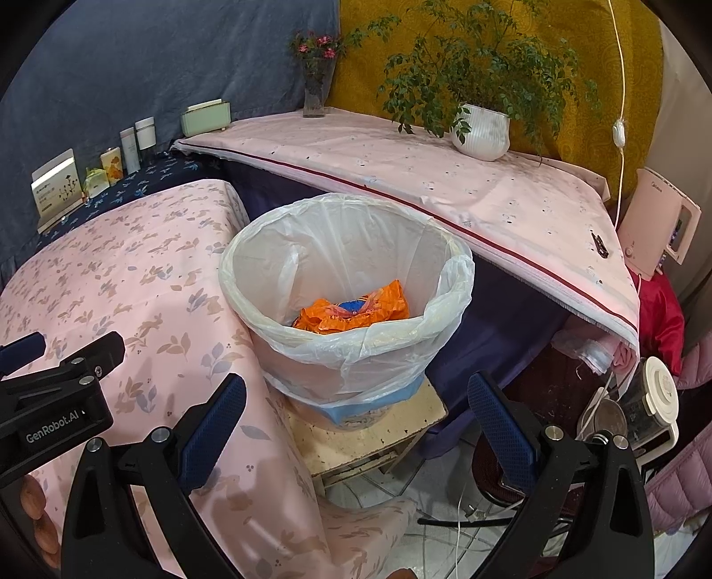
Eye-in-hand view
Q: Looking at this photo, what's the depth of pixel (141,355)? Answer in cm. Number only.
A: 17.8
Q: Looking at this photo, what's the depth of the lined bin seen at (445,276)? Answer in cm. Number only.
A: 26.3
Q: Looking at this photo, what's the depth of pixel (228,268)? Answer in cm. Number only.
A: 23.8
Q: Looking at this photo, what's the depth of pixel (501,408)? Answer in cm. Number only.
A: 7.9
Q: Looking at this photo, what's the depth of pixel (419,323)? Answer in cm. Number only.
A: 19.1
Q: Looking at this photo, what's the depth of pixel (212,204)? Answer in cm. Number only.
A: 37.3
